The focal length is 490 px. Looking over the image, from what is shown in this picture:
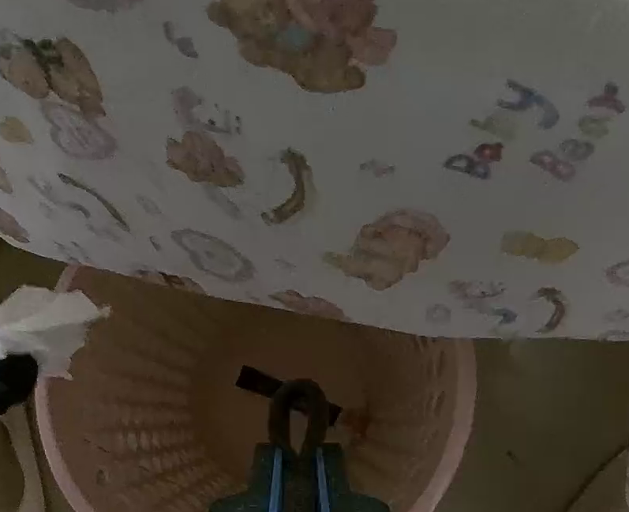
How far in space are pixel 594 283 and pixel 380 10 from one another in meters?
0.096

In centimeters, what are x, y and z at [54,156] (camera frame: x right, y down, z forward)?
(-8.8, -3.7, 14.8)

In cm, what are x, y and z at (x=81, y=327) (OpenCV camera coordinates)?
(-8.6, 2.4, 16.3)

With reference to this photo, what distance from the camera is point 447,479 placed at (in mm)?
215

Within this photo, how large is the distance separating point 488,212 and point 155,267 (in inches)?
6.01

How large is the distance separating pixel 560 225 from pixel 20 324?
167 millimetres

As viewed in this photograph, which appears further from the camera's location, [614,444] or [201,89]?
[614,444]

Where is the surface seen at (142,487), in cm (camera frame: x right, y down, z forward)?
(-11.1, 14.5, 27.0)

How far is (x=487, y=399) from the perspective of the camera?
0.425m

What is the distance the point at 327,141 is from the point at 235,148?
2.6cm

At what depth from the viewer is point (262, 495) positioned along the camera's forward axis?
0.092 meters

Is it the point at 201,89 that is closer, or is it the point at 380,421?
the point at 201,89

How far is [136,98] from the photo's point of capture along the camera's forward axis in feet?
0.362

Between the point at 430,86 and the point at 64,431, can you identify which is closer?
the point at 430,86

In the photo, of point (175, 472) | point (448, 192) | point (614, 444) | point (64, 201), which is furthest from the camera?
point (614, 444)

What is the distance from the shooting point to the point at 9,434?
1.327 feet

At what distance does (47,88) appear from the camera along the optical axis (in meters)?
0.114

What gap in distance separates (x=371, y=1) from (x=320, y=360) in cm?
39.8

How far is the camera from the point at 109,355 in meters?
0.300

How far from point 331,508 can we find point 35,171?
159 mm

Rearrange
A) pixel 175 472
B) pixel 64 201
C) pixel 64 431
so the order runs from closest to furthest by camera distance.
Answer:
pixel 64 201, pixel 64 431, pixel 175 472

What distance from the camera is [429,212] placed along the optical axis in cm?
11.7

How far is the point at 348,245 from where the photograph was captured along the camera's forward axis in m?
0.144
